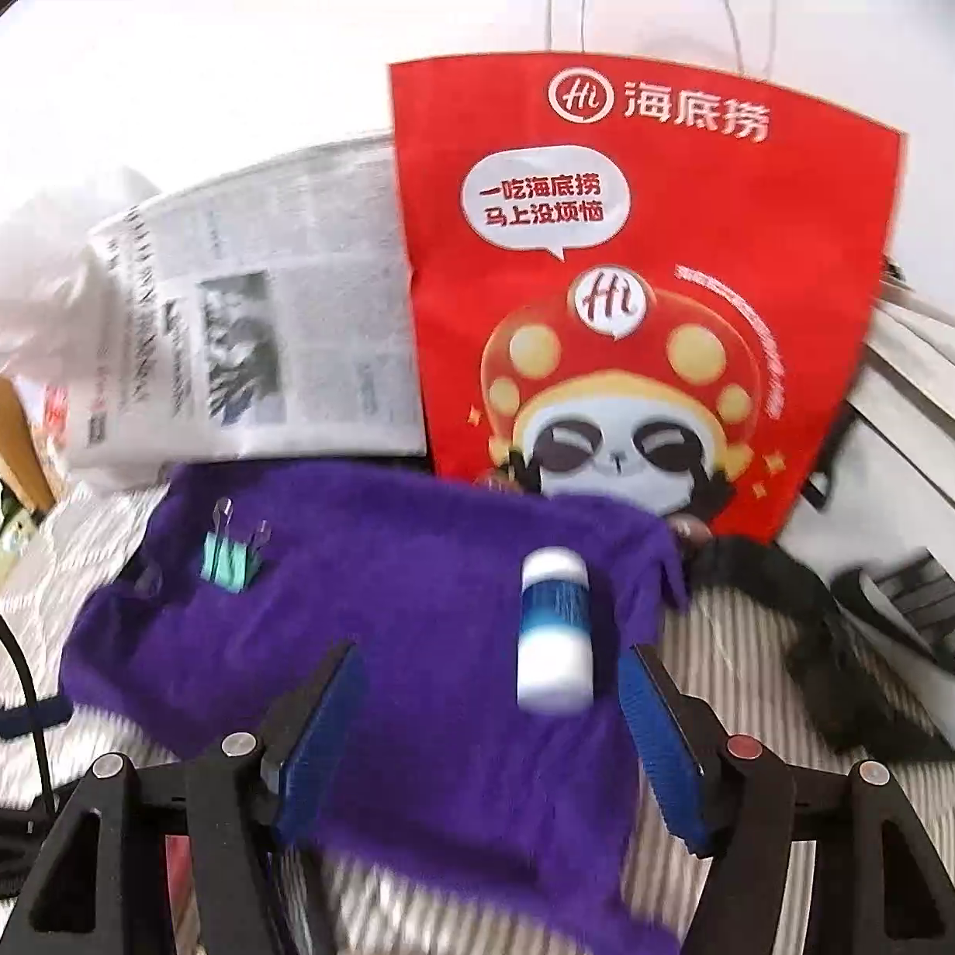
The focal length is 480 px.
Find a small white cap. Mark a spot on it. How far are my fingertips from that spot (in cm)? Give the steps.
Where the fingertips would meet: pixel (495, 656), depth ≈ 12.9 cm
Small white cap: pixel (552, 562), depth ≈ 24.6 cm
Ahead = object depth − fingertip depth = 24.6 − 12.9 = 11.7 cm
Right of the fingertips ≈ 3.1 cm
Down from the fingertips ≈ -1.7 cm
Straight-line distance = √(ahead² + right² + down²) = √(11.7² + 3.1² + (-1.7)²) = 12.2 cm
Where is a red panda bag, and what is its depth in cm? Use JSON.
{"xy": [647, 254], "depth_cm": 17.7}
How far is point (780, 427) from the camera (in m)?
0.21
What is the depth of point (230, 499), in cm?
32.2
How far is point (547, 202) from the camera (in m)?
0.17
